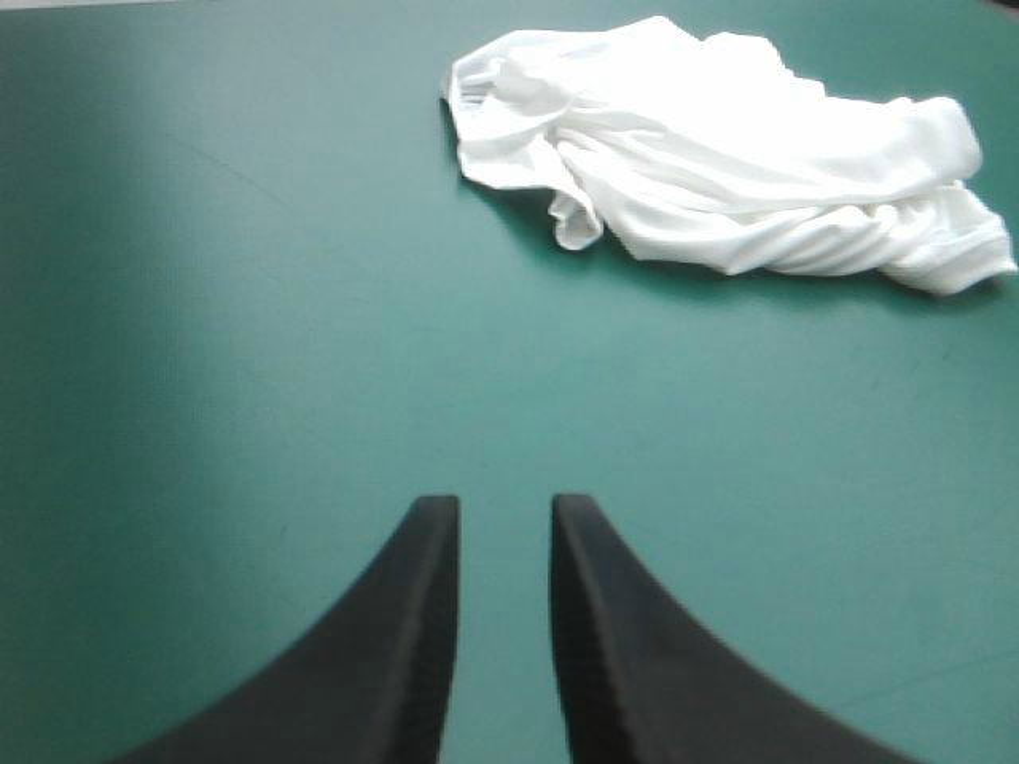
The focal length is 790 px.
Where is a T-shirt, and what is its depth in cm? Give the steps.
Position in the image: (717, 144)
Edges: (452, 108), (966, 188)
Size in pixels = sqrt((966 - 452)^2 + (188 - 108)^2) = 520 px
Physical size ≈ 32.8 cm
Depth = focal length * physical size / size in pixels = 790 * 32.8 / 520 = 49.8 cm
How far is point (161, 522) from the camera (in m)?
0.295
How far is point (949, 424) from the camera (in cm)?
38.4
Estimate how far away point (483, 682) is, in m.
0.267
